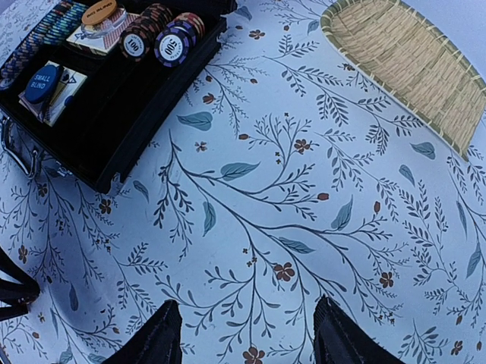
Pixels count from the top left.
How far left or right, up or down, and forward or back must the fingertips move to reach the orange disc @ 102,11 (cm)? Count right and up and forward as positive.
(-17, +17, +24)
side-to-side offset of the blue disc @ 42,83 from fingertips
Report lengths in cm. Count right as positive.
-22
I need the approach-axis distance from the fingertips to the blue disc @ 42,83. Report lengths in cm.
17
Say how far the tool tip is from the card deck @ 87,39. Report lengths in cm.
32
